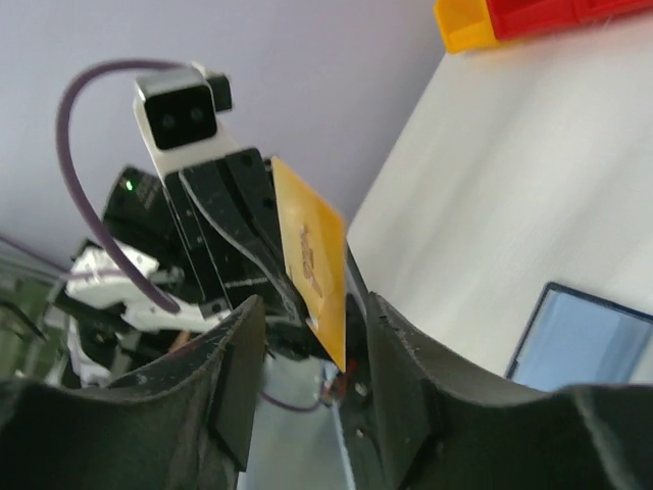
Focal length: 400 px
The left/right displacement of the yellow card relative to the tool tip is 0.1 centimeters to the left.
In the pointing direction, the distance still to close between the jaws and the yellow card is 2.5 centimeters.
